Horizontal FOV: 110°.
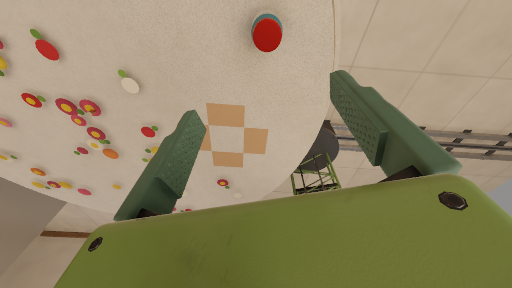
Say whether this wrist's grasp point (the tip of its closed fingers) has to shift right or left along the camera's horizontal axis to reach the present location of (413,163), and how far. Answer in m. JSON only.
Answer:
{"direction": "right", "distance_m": 0.050}

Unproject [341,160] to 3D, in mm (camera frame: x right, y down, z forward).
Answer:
(869, 168, 1826)

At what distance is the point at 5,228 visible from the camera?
1.46 m

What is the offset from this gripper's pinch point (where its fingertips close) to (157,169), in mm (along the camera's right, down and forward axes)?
(-58, 45, -45)

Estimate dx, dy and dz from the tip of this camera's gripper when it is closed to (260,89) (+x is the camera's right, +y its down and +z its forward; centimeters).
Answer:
(1.0, -14.0, 42.1)

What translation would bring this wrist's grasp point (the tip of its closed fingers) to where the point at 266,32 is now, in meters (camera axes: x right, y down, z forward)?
(0.017, -0.192, 0.217)

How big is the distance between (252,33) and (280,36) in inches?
2.60

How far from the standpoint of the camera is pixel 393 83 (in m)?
1.30

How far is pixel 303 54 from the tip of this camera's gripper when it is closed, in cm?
43.3

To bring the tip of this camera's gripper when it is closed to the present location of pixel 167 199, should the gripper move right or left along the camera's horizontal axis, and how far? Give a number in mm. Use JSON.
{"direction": "left", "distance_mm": 54}

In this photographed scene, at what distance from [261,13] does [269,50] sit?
89 mm

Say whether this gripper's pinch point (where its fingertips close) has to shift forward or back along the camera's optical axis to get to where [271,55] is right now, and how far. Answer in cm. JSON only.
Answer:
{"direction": "forward", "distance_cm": 35.6}

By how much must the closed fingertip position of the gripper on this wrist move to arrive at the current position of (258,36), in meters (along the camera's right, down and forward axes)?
(0.001, -0.187, 0.222)

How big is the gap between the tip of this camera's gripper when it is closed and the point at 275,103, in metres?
0.47

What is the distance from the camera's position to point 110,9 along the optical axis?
1.436 feet

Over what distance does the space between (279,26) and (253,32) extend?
52 mm

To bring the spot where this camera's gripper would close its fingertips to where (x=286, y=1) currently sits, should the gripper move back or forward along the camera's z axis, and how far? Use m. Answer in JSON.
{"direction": "forward", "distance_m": 0.279}

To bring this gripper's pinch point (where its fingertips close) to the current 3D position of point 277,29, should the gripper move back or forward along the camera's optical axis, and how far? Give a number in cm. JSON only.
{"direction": "forward", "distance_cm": 21.3}

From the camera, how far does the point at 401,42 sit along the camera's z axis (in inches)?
44.54

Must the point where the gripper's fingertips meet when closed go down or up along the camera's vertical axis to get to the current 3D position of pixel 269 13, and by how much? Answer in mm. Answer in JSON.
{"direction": "up", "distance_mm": 240}
